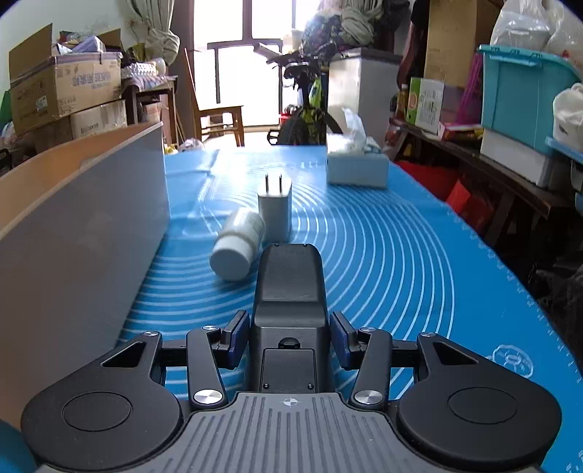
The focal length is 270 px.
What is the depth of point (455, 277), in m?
0.222
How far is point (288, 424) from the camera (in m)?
0.050
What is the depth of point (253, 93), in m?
2.719
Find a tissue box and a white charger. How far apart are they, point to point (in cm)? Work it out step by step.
Tissue box: at (349, 166), depth ≈ 37.0 cm
White charger: at (274, 193), depth ≈ 23.9 cm
Difference across the image ≈ 12.2 cm
Depth difference = 37.0 − 23.9 = 13.1 cm
Total distance = √(difference across the image² + depth difference²) = √(12.2² + 13.1²) = 17.9 cm
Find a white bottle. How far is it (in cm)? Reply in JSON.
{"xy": [237, 242], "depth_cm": 20.6}
